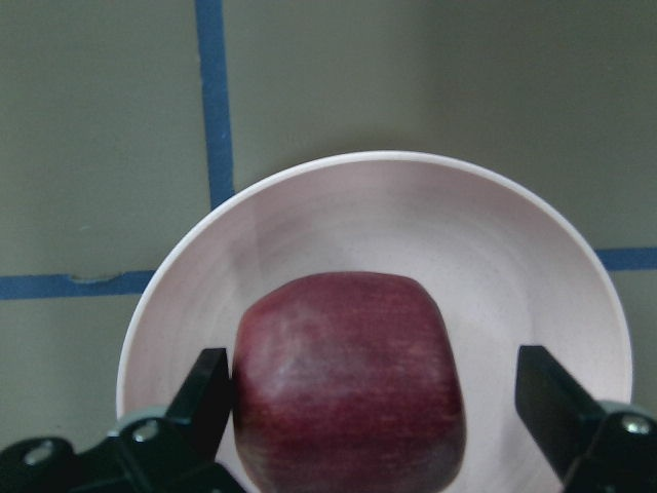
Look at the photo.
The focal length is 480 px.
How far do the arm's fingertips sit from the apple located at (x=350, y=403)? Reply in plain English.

The straight-line distance between the gripper tips and the apple located at (x=350, y=403) is 0.036 m.

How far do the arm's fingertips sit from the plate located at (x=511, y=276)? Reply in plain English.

The straight-line distance between the gripper tips and the plate located at (x=511, y=276) is 0.072 m.

